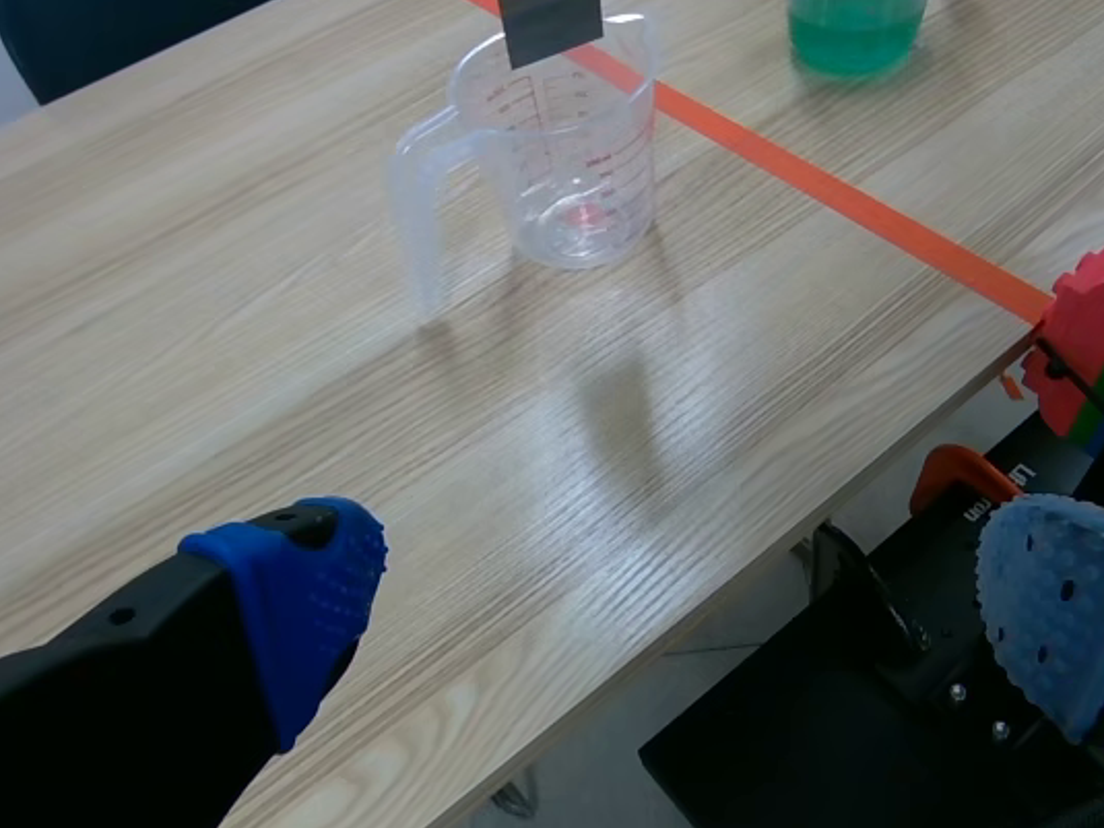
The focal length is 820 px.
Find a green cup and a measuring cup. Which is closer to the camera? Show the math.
Green cup: pixel (847, 32), depth: about 44.5 cm
Measuring cup: pixel (549, 108), depth: about 39.7 cm
Comparison: 39.7 < 44.5
Answer: measuring cup
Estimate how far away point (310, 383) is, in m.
0.38
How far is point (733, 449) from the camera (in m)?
0.33
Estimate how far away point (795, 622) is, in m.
0.53
